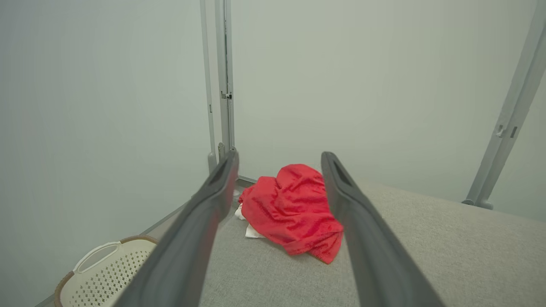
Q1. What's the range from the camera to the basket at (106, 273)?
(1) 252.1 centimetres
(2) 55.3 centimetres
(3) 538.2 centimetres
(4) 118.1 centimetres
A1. 2

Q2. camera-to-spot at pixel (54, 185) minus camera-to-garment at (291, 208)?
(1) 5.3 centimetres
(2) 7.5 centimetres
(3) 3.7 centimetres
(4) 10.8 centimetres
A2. 4

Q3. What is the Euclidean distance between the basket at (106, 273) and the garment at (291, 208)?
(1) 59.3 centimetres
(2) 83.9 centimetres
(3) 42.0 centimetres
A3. 1

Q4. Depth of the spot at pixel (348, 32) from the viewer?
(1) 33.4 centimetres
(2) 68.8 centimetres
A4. 2

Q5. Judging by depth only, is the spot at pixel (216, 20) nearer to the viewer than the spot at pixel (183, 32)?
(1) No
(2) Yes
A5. 1

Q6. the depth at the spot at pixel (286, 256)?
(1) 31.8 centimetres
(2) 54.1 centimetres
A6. 1

